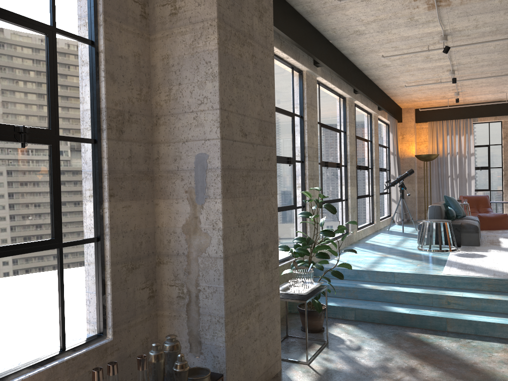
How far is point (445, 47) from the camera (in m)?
6.28
